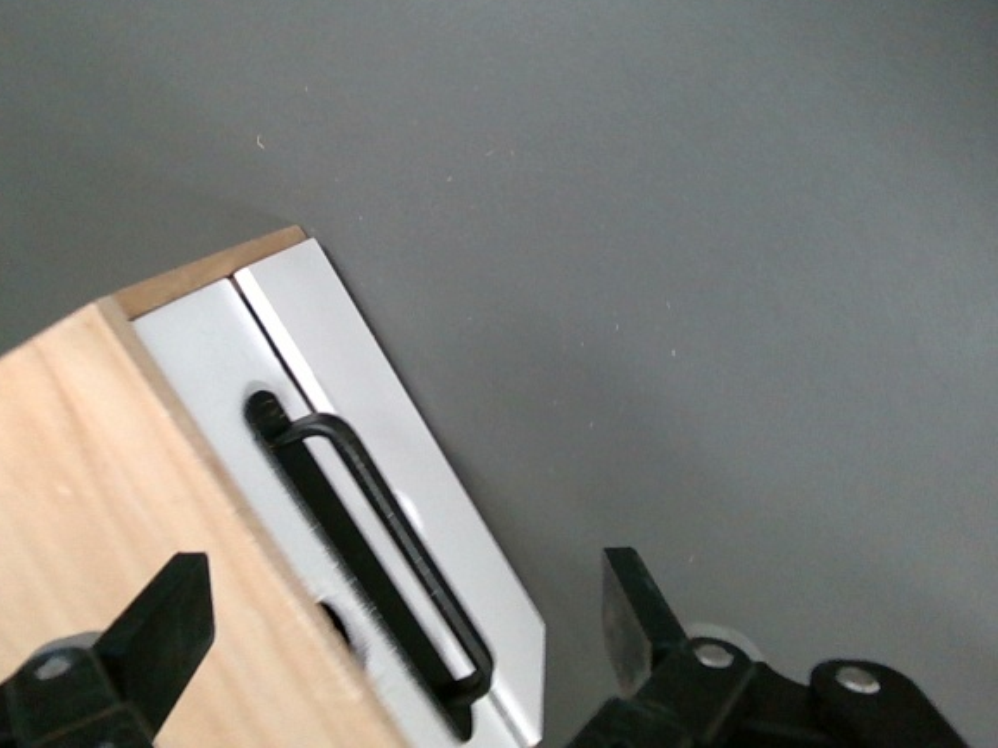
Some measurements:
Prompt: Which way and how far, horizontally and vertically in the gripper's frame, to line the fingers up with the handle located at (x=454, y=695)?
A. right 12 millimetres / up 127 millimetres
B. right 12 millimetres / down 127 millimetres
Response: B.

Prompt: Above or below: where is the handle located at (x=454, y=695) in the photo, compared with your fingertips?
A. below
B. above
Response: A.

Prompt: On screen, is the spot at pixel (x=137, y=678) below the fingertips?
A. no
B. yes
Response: B.

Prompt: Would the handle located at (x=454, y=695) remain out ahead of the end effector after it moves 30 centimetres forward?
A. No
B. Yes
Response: A.

